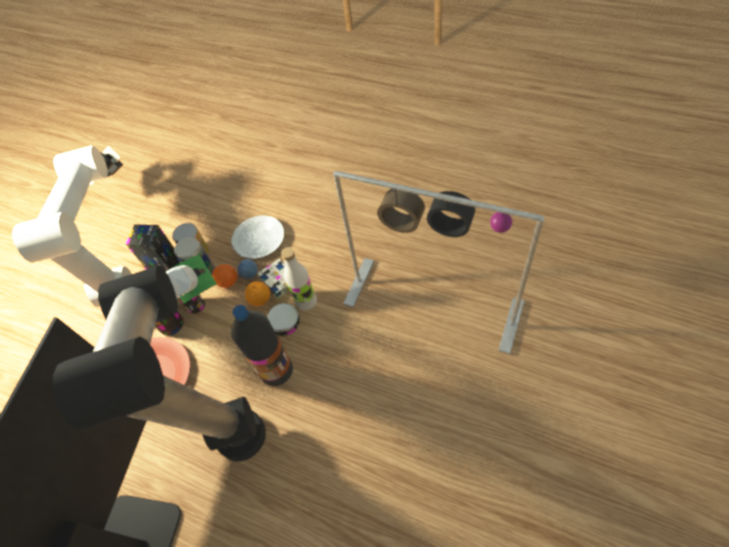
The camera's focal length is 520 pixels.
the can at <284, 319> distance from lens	1.38 meters
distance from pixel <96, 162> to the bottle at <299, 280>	0.63 meters
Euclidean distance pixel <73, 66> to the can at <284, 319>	1.66 meters
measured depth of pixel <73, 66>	2.21 meters
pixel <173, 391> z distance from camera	0.78 meters
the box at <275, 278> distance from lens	1.46 meters
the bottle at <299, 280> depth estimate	1.31 meters
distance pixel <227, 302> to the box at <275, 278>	0.15 meters
